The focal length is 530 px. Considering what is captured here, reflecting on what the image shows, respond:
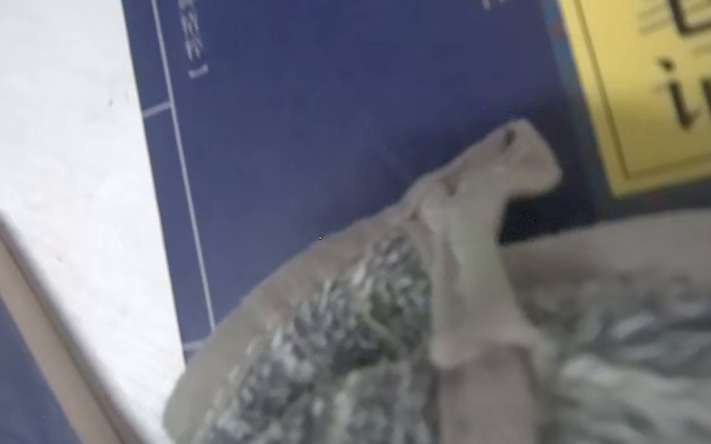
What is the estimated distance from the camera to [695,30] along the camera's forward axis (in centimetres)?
8.3

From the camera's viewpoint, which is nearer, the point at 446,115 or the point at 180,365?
the point at 446,115

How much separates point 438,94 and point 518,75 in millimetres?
13

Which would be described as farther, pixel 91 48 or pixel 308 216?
pixel 91 48

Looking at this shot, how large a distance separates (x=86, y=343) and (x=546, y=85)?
118mm

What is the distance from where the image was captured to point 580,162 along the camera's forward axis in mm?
88

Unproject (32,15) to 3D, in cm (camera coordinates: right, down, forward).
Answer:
(-8.8, -5.3, 13.4)

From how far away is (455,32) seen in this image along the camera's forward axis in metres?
0.093

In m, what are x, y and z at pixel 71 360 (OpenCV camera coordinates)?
(-0.073, 0.033, 0.130)

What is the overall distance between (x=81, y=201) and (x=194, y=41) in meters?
0.049

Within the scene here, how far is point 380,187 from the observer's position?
0.099 meters

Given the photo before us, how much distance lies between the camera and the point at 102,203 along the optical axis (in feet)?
0.415

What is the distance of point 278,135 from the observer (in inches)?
4.21

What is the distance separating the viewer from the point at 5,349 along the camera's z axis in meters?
0.128

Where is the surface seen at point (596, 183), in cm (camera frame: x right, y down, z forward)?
(3.6, -0.6, 8.7)

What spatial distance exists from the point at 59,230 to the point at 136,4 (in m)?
0.058

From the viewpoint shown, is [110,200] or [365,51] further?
[110,200]

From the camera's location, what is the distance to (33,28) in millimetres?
133

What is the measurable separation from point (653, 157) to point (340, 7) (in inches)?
2.24

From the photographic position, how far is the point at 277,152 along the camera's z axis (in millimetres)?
107

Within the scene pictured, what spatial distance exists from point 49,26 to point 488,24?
11.2cm
